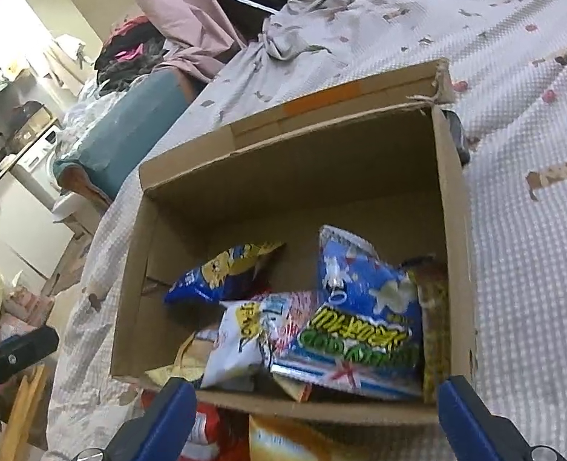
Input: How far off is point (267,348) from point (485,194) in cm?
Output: 24.5 centimeters
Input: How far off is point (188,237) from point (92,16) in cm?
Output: 167.5 centimeters
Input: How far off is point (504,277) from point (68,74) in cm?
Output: 329.2 centimeters
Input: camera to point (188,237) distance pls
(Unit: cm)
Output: 39.2 centimeters
